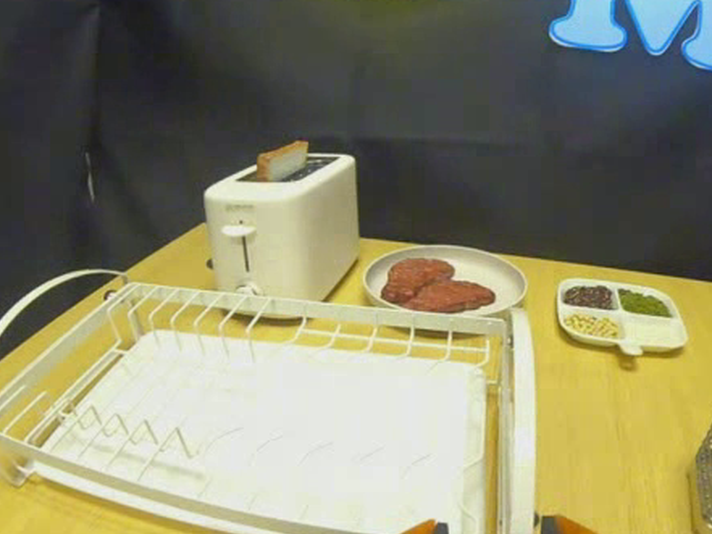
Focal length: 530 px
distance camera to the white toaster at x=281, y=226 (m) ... 0.532
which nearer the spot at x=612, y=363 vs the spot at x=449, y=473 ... spot at x=449, y=473
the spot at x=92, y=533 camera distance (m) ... 0.303
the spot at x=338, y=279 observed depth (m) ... 0.660
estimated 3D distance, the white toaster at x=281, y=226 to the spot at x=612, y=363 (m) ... 0.376
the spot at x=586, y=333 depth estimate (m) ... 0.526
